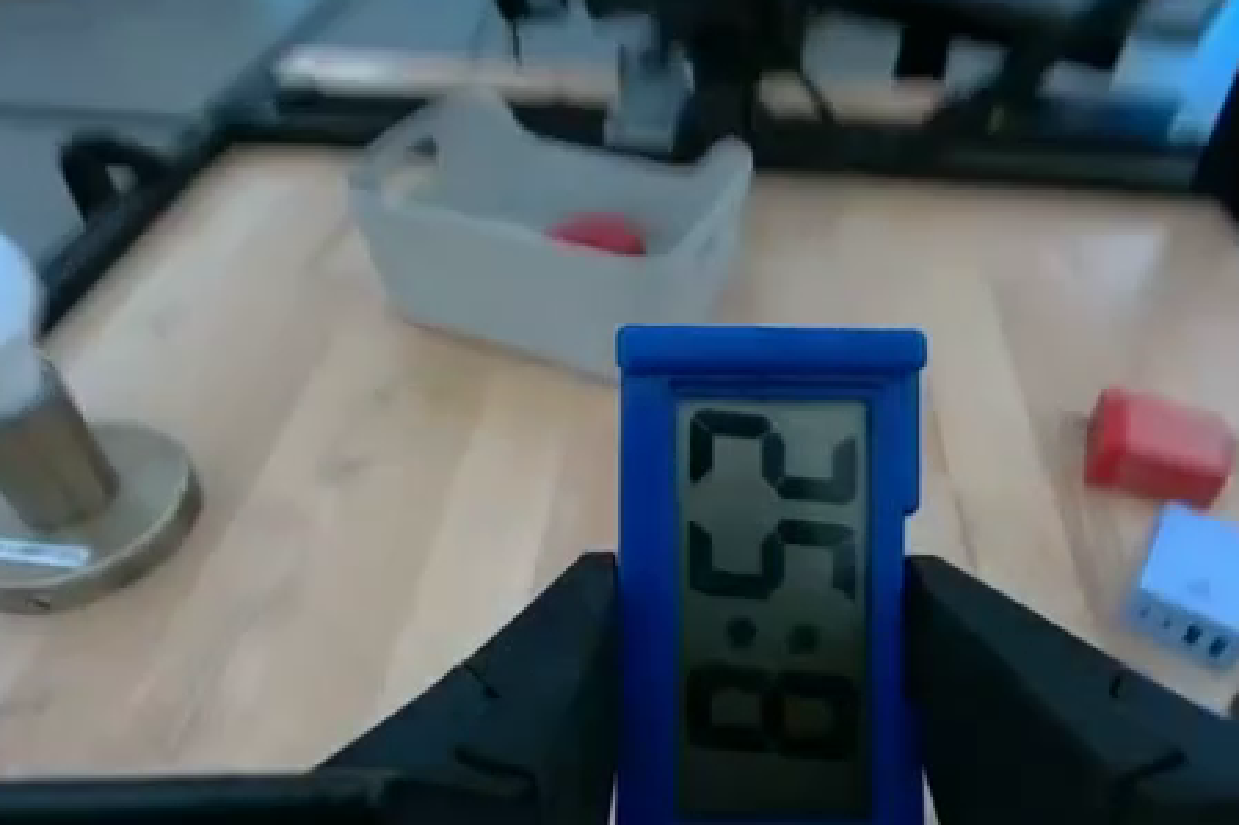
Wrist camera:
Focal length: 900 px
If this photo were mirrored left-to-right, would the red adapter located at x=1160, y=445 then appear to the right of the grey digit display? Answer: no
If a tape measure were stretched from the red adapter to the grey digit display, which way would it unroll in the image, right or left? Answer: left
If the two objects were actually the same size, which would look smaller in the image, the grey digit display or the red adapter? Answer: the red adapter
